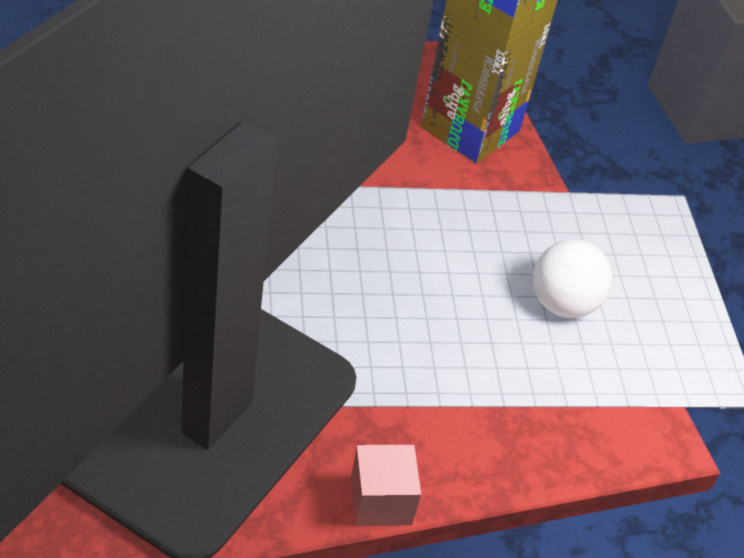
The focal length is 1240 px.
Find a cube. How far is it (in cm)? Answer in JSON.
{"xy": [385, 485], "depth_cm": 88.1}
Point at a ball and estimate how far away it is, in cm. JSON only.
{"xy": [572, 278], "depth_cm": 101.9}
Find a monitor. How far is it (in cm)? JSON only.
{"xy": [179, 245], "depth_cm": 77.0}
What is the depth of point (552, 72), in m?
2.593
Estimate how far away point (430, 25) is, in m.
2.647
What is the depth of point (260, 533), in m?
0.890
